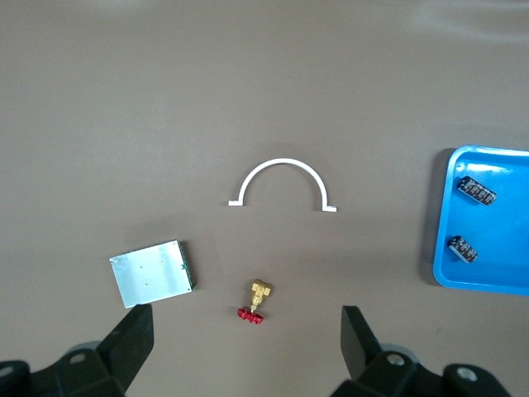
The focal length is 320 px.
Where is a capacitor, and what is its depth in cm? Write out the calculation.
Position in the image: (463, 250)
Edges: (451, 238), (473, 261)
Span in the image = sqrt((473 - 451)^2 + (261 - 238)^2) = 32 px
Actual span: about 5.5 cm
Depth = focal length * actual span / span in the image = 320 * 5.5 / 32 = 55.0 cm
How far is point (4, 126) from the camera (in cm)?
60.1
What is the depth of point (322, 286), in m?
0.621
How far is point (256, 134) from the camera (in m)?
0.601
